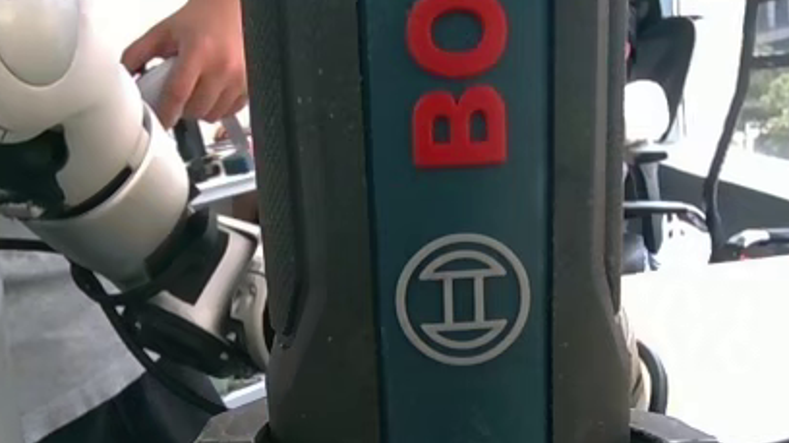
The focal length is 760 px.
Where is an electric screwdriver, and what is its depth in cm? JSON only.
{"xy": [434, 22], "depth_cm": 6.1}
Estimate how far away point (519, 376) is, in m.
0.068
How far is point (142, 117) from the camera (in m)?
0.277
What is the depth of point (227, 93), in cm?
50.4
